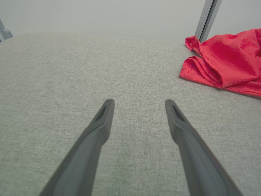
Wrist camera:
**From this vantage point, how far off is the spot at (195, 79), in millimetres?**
approx. 195 mm

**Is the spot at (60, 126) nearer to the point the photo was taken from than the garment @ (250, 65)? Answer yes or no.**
yes

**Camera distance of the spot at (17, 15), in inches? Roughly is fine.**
approx. 27 in

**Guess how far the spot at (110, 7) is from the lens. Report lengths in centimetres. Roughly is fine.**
approx. 57 cm

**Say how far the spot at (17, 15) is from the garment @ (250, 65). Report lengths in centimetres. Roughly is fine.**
approx. 97 cm

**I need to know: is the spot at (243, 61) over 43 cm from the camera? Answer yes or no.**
no

